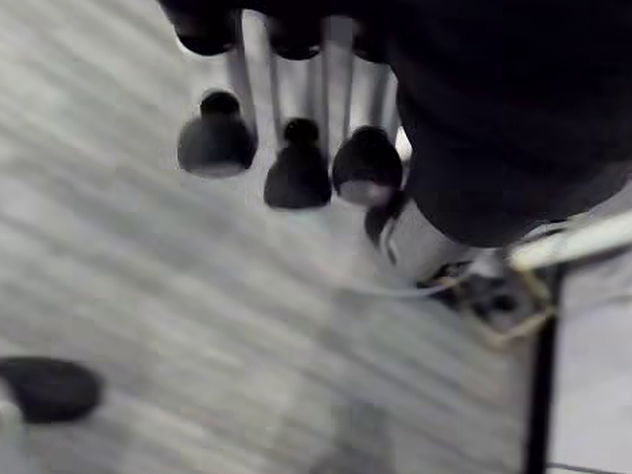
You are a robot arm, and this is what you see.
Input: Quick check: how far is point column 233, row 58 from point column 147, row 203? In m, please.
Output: Roughly 0.566 meters.
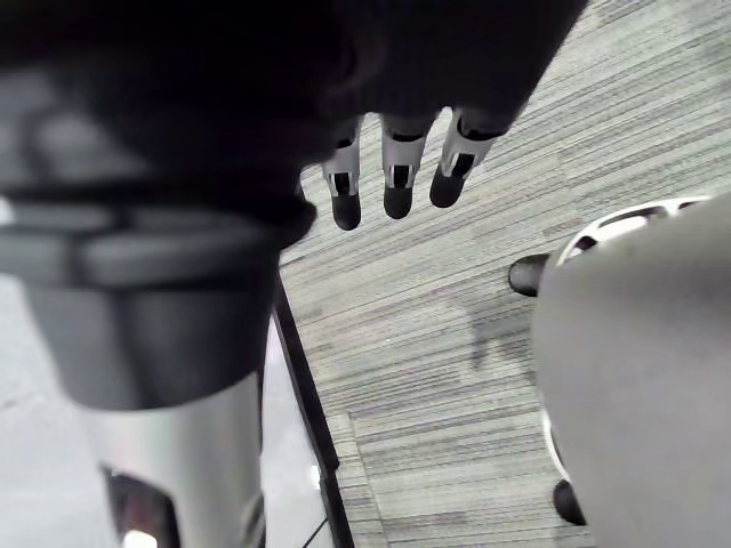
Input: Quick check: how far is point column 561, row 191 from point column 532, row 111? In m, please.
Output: Roughly 0.138 meters.
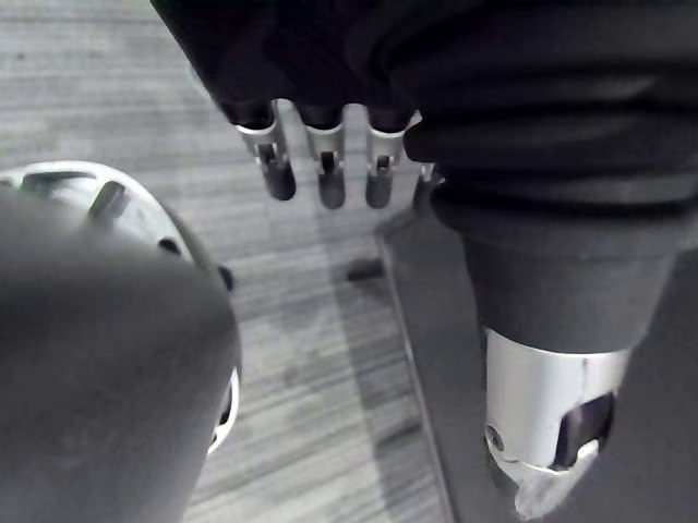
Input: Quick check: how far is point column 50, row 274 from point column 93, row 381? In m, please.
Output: Roughly 0.049 meters.
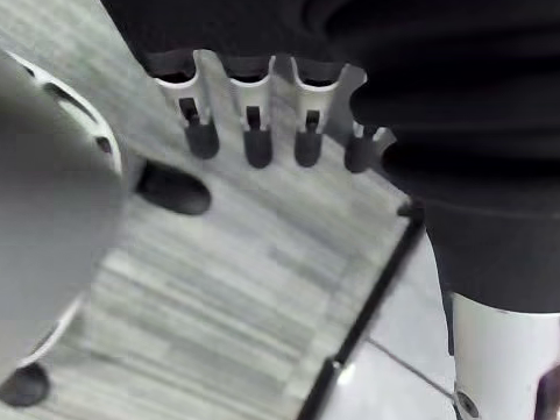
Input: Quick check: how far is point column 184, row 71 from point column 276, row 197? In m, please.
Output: Roughly 0.534 meters.
